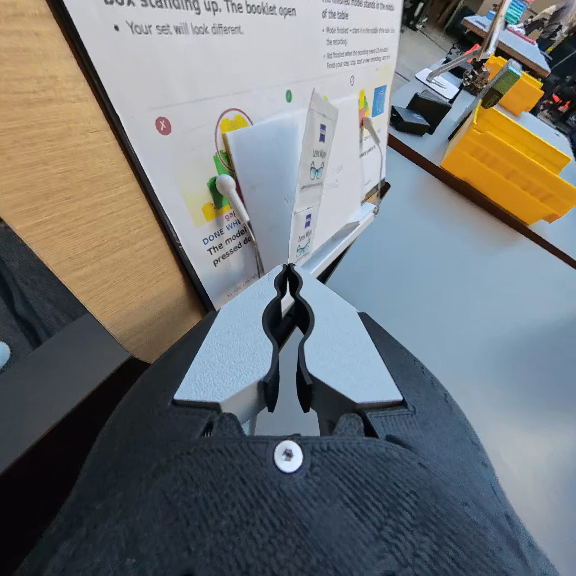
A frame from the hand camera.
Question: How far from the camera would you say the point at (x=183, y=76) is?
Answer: 0.101 m

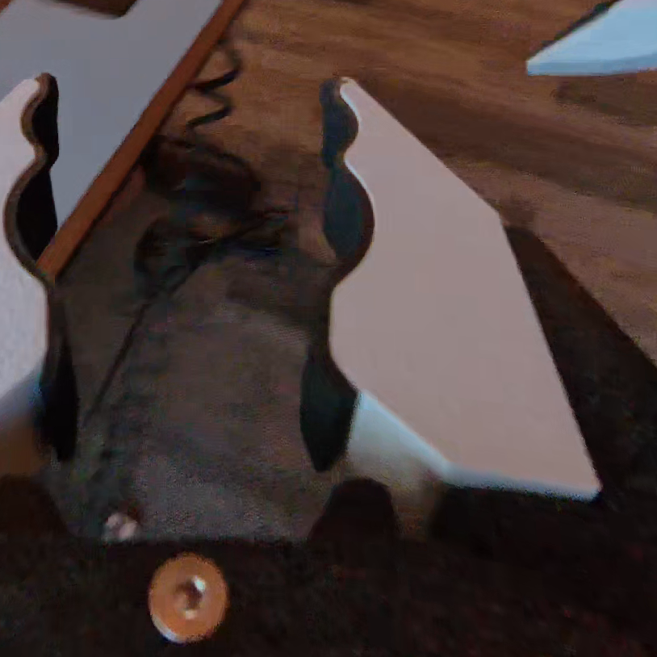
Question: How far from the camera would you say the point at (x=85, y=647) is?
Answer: 0.053 m

